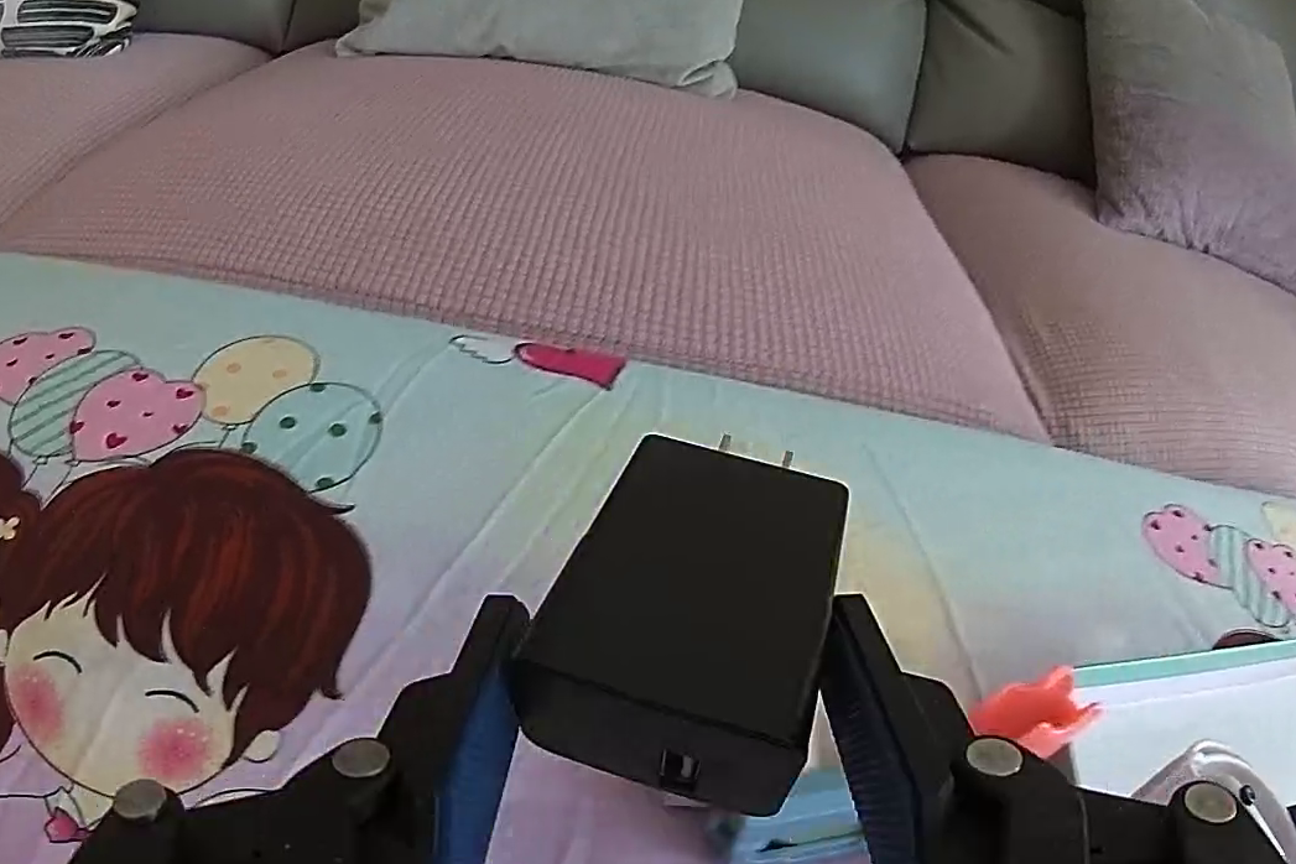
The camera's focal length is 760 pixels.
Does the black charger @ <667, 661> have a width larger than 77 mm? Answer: no
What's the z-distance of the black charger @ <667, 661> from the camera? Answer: 98 mm
